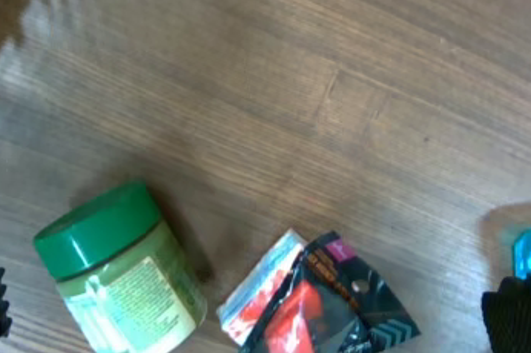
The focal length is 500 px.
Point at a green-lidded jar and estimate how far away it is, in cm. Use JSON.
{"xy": [109, 250], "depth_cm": 24.4}
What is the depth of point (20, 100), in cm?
29.5
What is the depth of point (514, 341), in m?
0.087
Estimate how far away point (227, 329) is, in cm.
29.7
